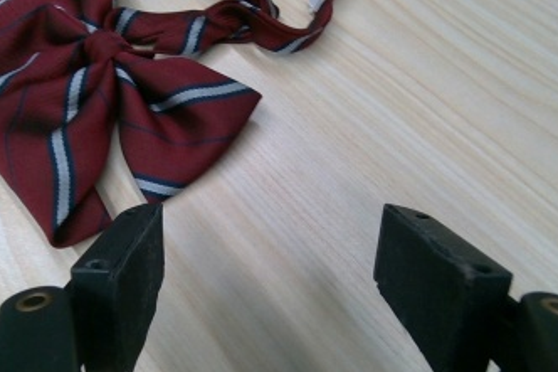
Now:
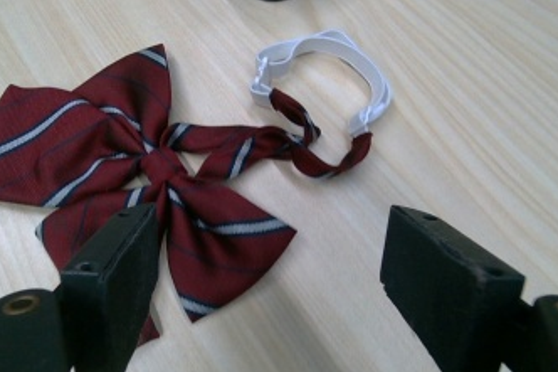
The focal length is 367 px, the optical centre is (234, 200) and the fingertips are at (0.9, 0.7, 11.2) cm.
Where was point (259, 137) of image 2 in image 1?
[214, 14]
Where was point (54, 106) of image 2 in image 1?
out of view
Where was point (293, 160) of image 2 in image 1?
[253, 40]
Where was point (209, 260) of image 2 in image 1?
[167, 137]
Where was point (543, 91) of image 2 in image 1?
out of view
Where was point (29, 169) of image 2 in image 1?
out of view
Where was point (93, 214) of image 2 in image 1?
[31, 103]
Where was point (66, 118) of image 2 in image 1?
[0, 11]
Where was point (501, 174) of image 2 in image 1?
[477, 37]
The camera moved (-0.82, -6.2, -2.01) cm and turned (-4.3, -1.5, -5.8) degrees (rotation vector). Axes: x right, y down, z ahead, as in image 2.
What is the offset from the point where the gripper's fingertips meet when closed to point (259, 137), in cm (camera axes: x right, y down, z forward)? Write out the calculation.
Same point in image 1: (214, 14)
Lens distortion: small
Corrected for the turn = (214, 14) rotated by (4.3, 1.5, 5.8) degrees = (244, -23)
Parallax in y = -23 − 137 = -160 px
Pixels from centre = -23 − 200 = -223 px
Depth = (focal length × move down − pixels from centre × move ahead) / parallax = (367 × (-6.2) − (-223) × (-2.01)) / (-160) = (-2275.4 − 448.23) / (-160) = -2723.63 / (-160) = 17.0 cm
Right of the camera = (x − centre x) × depth / focal length = (259 − 234) × 17.0 / 367 = 1.2 cm
Down from the camera = (y − centre y) × depth / focal length = (137 − 200) × 17.0 / 367 = -2.9 cm
From the fingertips = (right, down, depth) − fingertips = (1.2, -2.9, 17.0) − (0.9, 0.7, 11.2) = (0.3, -3.6, 5.8) cm
Would the fingertips close on that exact spot? no
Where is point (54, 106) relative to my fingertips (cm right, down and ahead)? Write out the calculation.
Same point in image 1: out of view, so can't triangulate
Depth by eye ≈ 17.4 cm
Right of the camera = (x − centre x) × depth / focal length = (54 − 234) × 17.4 / 367 = -8.5 cm
Down from the camera = (y − centre y) × depth / focal length = (106 − 200) × 17.4 / 367 = -4.5 cm
From the fingertips = (right, down, depth) − fingertips = (-8.5, -4.5, 17.4) − (0.9, 0.7, 11.2) = (-9.4, -5.2, 6.2) cm
Would the fingertips close on that exact spot? no
